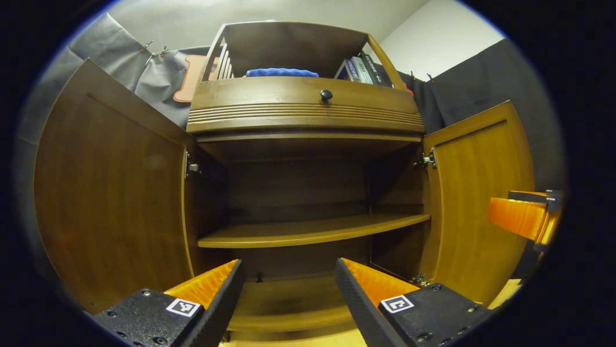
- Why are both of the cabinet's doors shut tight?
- They aren't shut; both doors are wide open.
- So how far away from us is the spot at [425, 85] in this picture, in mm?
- approx. 914 mm
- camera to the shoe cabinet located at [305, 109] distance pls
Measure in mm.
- approx. 325 mm
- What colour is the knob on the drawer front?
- The knob is black.
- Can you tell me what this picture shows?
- A fisheye view of a wooden cabinet with its doors swung open and empty shelves inside, with a robot gripper's jaws reaching in from the bottom of the frame.
